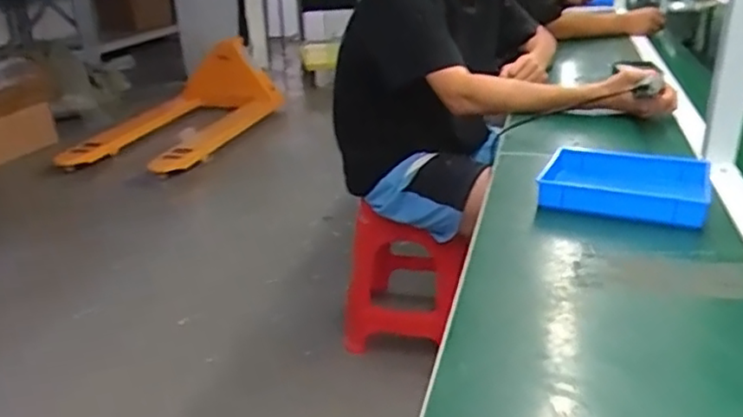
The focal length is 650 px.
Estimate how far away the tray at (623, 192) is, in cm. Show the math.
Opposite edges: (537, 177), (711, 201)
Real span ≈ 22.9 cm
Span in pixels = √((711 − 537)² + (201 − 177)²) = 176 px
Depth = focal length × real span ÷ span in pixels = 650 × 22.9 ÷ 176 = 84.6 cm
